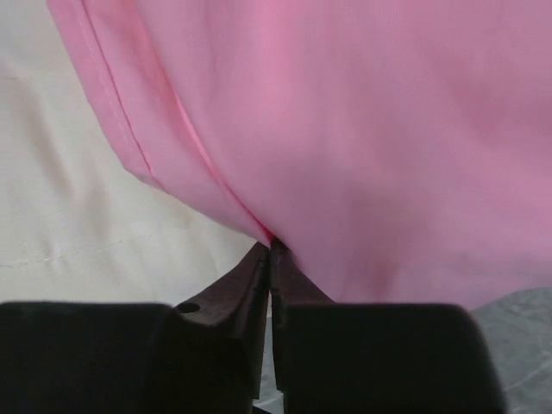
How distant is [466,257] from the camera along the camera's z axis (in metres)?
0.168

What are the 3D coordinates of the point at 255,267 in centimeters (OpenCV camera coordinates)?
(-0.9, 2.0, 10.7)

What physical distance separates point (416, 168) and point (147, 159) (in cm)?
11.5

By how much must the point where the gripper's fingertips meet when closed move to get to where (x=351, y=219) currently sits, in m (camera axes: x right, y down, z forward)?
(0.037, -0.012, 0.007)

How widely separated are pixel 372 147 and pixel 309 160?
0.095 ft

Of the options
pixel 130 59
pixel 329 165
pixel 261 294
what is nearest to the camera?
pixel 261 294

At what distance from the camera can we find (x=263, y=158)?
13.7cm

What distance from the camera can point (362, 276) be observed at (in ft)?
0.556

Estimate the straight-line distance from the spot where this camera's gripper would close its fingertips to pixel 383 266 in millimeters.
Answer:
60

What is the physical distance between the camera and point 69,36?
0.118m

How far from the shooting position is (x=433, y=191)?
155 millimetres

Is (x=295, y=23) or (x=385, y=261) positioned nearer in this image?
(x=295, y=23)

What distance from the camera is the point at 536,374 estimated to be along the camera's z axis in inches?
12.70

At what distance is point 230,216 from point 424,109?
95mm

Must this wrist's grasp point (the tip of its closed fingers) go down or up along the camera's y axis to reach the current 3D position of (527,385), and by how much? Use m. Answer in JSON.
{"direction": "down", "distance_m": 0.156}

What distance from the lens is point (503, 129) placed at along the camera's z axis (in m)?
0.153

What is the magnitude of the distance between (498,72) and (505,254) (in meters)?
0.087

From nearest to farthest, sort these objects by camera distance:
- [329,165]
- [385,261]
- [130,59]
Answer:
[130,59], [329,165], [385,261]

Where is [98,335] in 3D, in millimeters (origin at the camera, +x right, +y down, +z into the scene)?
(-18, 12, 32)

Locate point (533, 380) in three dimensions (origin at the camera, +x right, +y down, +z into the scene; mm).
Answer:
(242, 170, 324)

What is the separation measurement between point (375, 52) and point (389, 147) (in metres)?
0.039

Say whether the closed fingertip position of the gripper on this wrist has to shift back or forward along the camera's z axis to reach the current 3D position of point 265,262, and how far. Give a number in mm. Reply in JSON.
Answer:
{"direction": "back", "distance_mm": 35}

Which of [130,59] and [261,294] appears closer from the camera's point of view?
[261,294]

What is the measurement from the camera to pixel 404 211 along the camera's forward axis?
0.516ft

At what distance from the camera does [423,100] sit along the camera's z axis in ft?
0.471

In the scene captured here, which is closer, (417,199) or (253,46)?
(253,46)

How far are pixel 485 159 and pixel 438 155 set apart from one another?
0.93 inches
